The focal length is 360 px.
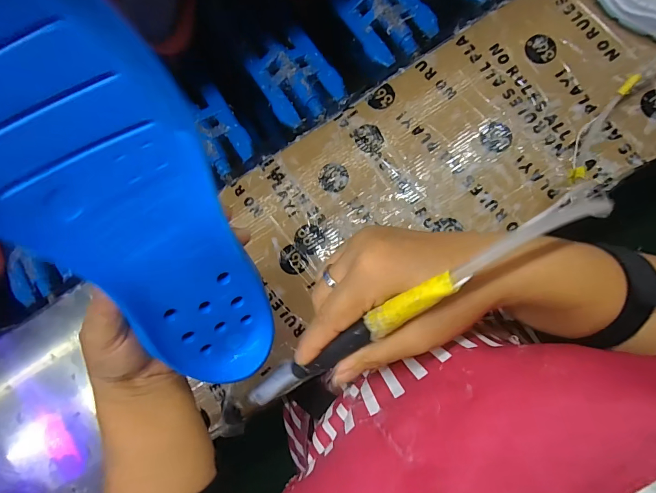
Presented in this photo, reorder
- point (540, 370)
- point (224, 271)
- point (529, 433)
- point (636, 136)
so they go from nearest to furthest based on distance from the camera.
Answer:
point (529, 433)
point (540, 370)
point (224, 271)
point (636, 136)

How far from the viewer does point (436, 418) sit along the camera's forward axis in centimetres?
17.3

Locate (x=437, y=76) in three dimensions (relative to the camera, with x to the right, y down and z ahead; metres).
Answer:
(0.124, -0.192, 0.412)

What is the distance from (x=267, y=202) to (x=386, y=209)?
0.135m

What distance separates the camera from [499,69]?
405 millimetres

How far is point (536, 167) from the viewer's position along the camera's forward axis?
38.9 centimetres

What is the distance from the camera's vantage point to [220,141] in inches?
18.70

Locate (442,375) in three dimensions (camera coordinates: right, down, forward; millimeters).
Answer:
(61, 69, 195)

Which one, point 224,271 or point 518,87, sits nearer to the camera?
point 224,271

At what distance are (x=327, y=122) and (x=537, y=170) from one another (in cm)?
23.5

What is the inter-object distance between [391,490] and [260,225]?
1.005 ft

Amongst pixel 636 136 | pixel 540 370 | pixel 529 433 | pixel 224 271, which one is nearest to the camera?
pixel 529 433

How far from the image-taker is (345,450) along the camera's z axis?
19.1cm

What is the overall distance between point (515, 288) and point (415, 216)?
21.8 cm

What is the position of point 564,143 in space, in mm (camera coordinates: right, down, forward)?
(252, -110, 388)

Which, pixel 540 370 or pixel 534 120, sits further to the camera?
pixel 534 120

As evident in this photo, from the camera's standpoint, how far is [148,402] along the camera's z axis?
251 mm

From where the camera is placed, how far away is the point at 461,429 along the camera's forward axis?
0.163 meters

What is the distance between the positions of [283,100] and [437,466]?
43.7 cm

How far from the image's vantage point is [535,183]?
390 millimetres

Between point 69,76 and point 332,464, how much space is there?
0.720ft

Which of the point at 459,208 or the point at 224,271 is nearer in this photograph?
the point at 224,271

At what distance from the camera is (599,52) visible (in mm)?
397
